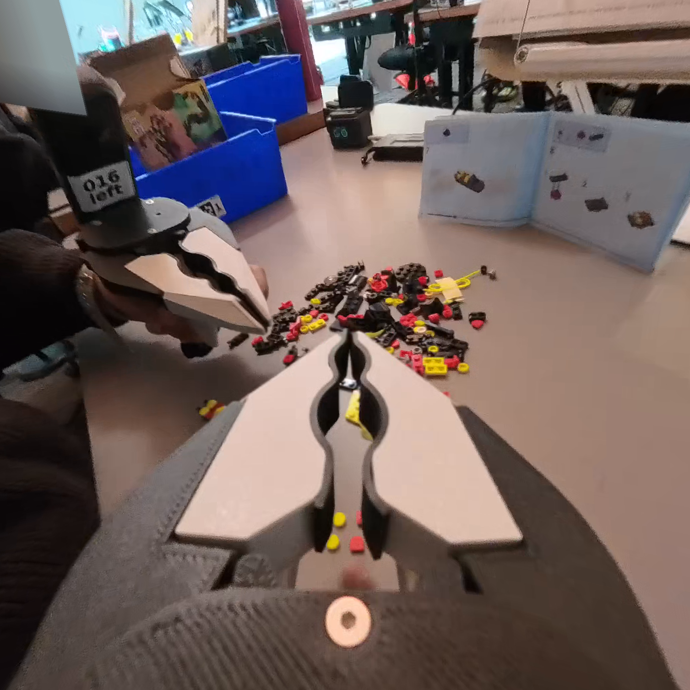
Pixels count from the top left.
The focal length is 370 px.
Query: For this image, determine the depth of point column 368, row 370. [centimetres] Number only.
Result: 10.8
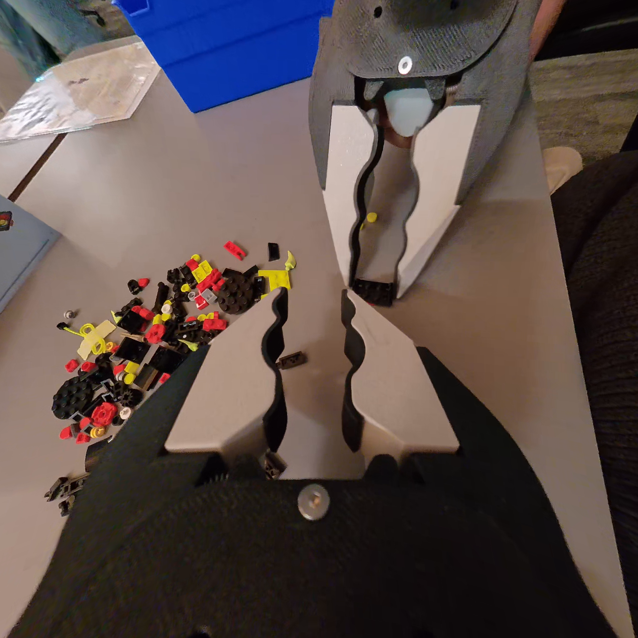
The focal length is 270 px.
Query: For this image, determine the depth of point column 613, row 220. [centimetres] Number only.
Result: 15.5
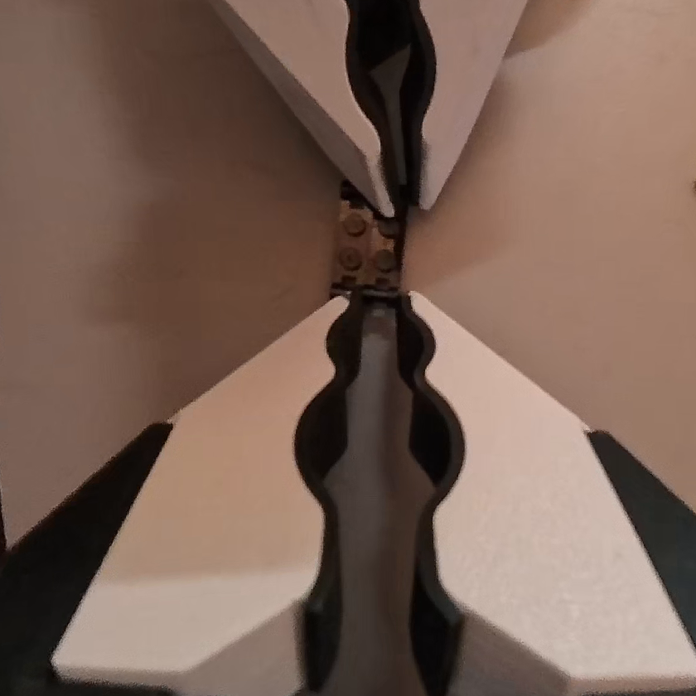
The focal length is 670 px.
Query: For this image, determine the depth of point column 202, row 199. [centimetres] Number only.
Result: 17.0
